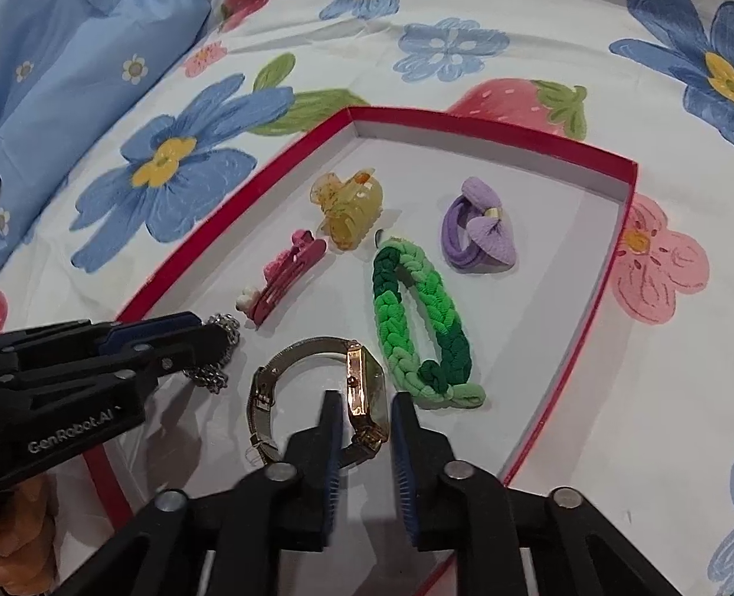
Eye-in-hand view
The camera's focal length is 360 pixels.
[request] In the actual world, the spot at pixel <518, 386> is how far from the spot at pixel <205, 180>? Answer in mm. Answer in JSON.
[reply] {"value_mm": 274}
[request] What's the camera's distance to the spot at pixel <546, 455>? Answer in mm. Answer in JSON.
[reply] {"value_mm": 114}
[request] Which is the far one, the spot at pixel <570, 477> or the spot at pixel <518, 386>? Answer in JSON.
[reply] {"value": "spot at pixel <518, 386>"}
[request] Work out whether the spot at pixel <358, 438> or the spot at pixel <366, 200> is the more distant one. Answer in JSON.
[reply] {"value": "spot at pixel <366, 200>"}
[request] From the camera, how far is the spot at pixel <361, 218>? Answer in mm. Answer in JSON.
[reply] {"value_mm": 195}
[request] In this picture, how far from the camera is the spot at pixel <205, 180>? Answer in mm. Answer in JSON.
[reply] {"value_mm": 271}
